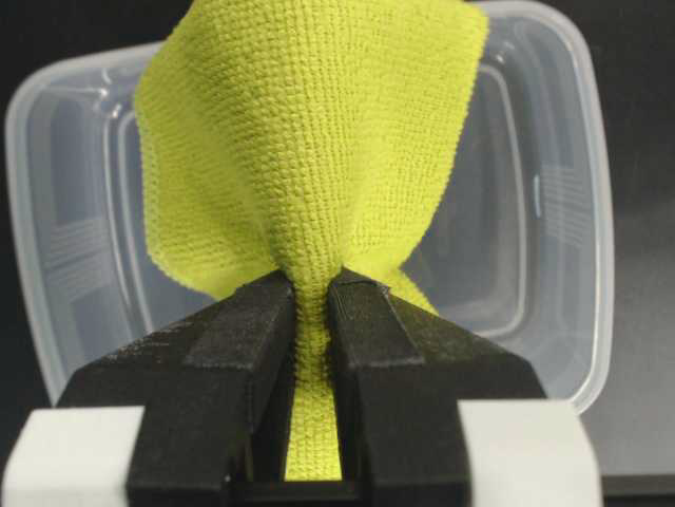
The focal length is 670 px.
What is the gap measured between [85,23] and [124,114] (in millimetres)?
42

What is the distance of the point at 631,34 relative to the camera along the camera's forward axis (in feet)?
0.87

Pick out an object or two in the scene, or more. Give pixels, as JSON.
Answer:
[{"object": "yellow towel", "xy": [306, 137]}, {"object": "clear container", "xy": [591, 211]}]

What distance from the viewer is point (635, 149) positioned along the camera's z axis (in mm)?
269

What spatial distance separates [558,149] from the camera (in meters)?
0.26

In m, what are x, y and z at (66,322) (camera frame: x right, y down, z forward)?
(-0.101, 0.029, 0.262)

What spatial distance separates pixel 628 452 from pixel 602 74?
15.7 centimetres

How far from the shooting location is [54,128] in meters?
0.26

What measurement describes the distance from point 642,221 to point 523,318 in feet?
0.20

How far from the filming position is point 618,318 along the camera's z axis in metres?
0.28

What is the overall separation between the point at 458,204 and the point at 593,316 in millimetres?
67

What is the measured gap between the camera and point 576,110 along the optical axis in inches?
9.90

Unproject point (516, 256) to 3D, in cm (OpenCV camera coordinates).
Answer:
(7.7, 0.3, 27.1)

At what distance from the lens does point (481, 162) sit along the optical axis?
270 millimetres

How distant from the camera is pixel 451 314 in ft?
0.91
